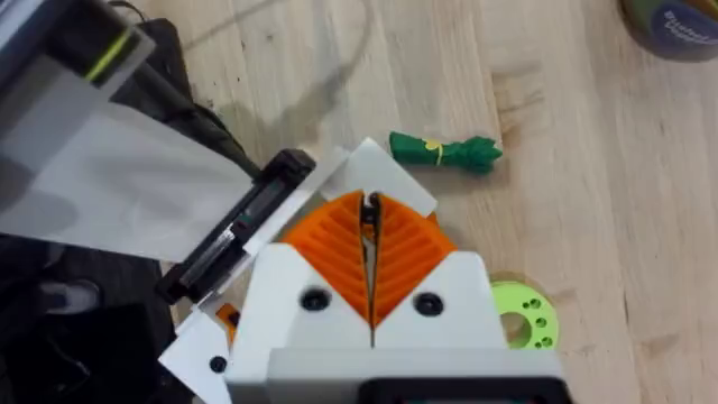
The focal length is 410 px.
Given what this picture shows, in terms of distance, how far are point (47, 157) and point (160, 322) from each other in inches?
56.87

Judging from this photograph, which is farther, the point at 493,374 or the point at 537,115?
the point at 537,115

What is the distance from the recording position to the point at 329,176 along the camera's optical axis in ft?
0.704

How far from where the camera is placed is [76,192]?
148mm

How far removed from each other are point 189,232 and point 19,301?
159.4 cm

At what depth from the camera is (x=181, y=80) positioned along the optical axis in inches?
15.77

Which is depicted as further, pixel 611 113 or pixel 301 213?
pixel 611 113

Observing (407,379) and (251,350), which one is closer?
(407,379)

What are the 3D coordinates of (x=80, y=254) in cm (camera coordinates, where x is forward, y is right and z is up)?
(138.4, -95.8, -19.6)

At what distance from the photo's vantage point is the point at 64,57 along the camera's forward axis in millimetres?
108

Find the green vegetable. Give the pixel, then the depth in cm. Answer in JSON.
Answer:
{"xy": [442, 150], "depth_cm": 38.6}

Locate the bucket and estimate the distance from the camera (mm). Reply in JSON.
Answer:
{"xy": [673, 23], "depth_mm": 328}

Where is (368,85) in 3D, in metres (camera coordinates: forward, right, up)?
(0.399, 0.005, 0.107)

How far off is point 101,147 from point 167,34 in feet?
0.994

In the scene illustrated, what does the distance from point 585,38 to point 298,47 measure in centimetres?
27.1

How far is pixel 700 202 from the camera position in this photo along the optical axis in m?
0.392

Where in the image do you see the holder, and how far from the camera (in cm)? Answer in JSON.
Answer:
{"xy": [235, 229], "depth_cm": 21.2}

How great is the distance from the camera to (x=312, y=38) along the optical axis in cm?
39.8

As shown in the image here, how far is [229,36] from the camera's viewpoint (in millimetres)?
402

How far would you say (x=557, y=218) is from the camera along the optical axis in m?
0.401
